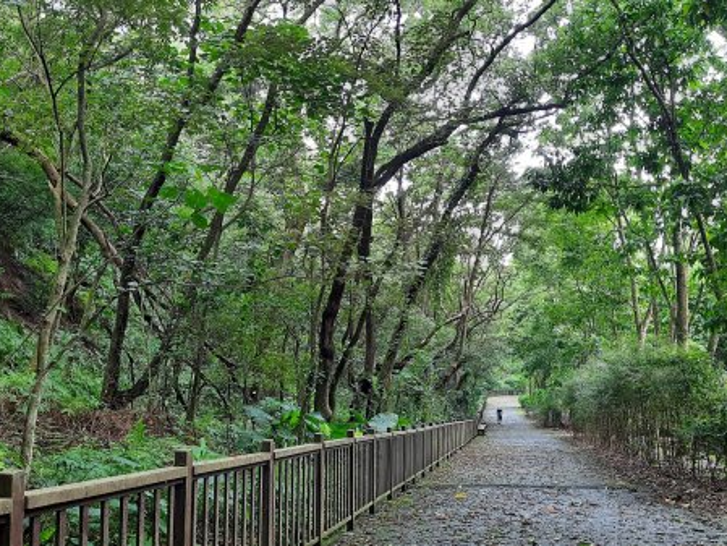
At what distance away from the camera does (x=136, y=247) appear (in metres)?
7.88

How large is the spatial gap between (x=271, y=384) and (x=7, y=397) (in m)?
4.03

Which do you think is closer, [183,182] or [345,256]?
[183,182]

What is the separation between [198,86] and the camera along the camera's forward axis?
7.89 metres

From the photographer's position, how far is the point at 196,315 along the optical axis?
33.4ft

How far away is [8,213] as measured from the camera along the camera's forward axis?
43.5ft

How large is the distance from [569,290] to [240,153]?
914 inches

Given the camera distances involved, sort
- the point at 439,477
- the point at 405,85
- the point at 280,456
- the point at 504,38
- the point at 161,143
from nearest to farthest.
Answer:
the point at 280,456 → the point at 161,143 → the point at 405,85 → the point at 504,38 → the point at 439,477

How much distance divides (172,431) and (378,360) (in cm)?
1094

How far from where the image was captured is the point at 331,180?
1122cm

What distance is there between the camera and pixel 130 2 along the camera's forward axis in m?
6.01

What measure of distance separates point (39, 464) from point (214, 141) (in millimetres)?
4364

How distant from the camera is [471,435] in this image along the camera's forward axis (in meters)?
32.5

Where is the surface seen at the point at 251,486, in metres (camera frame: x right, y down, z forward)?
(-0.83, 1.60, 5.32)

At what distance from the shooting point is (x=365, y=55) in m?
10.4

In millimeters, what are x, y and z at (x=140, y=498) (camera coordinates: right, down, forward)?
(-1102, 1112, 3541)

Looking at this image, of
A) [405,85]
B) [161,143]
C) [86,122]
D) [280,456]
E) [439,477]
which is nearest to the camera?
[280,456]

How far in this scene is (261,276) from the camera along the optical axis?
1005 centimetres

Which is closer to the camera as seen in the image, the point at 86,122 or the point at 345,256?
the point at 86,122

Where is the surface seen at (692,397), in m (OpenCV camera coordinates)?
(6.28, 2.38, 13.28)

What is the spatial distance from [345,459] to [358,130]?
7043mm

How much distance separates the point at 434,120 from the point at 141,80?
20.1 ft
